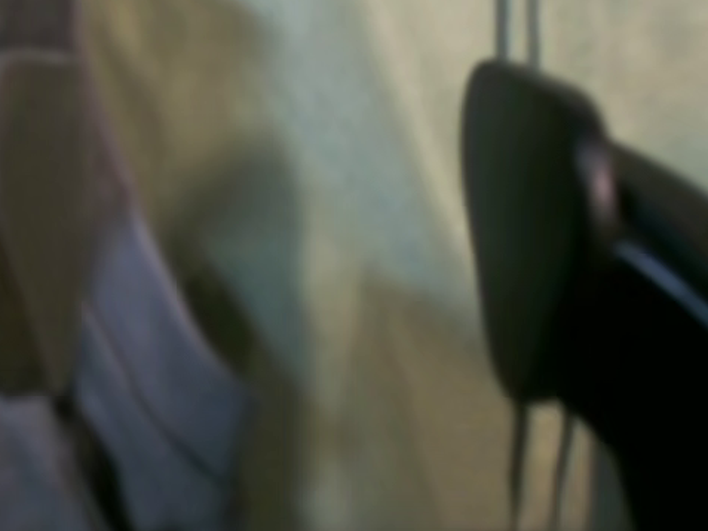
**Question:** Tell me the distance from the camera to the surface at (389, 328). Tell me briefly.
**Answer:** Close to 171mm.

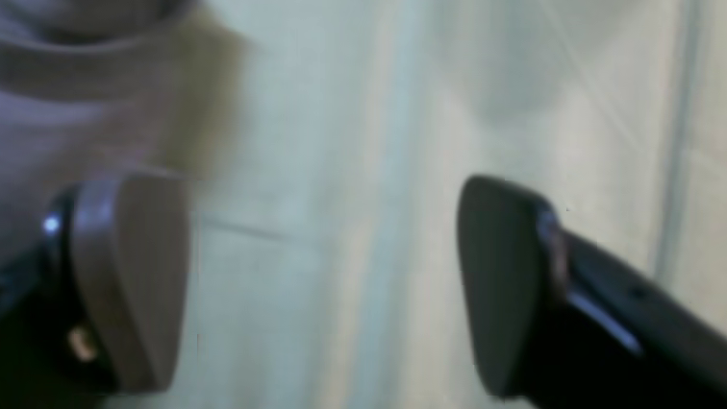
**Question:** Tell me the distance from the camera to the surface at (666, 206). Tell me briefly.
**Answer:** Close to 254mm.

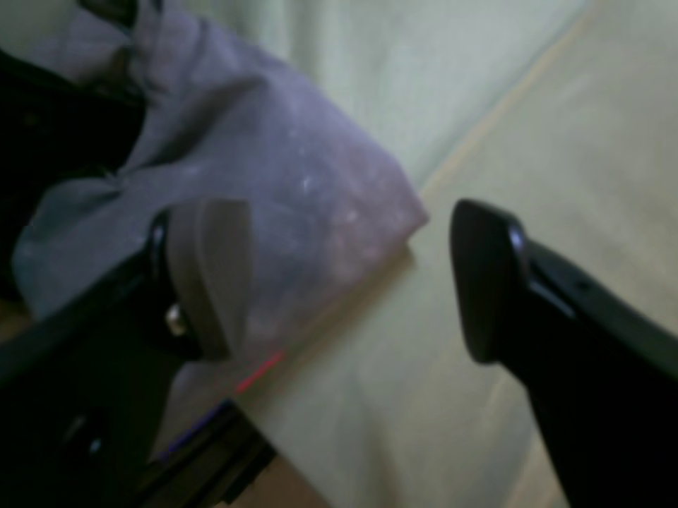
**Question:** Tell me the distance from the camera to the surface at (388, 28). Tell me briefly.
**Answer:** Close to 227mm.

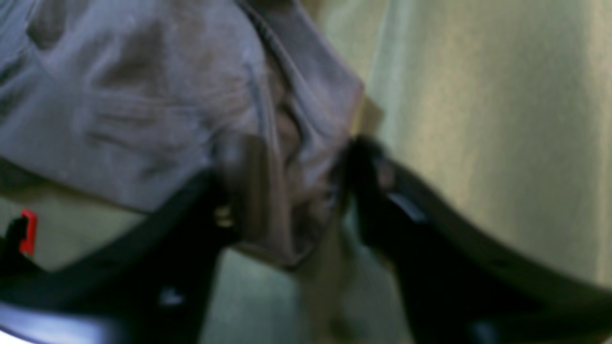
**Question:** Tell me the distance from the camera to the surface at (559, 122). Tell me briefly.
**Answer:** Close to 98mm.

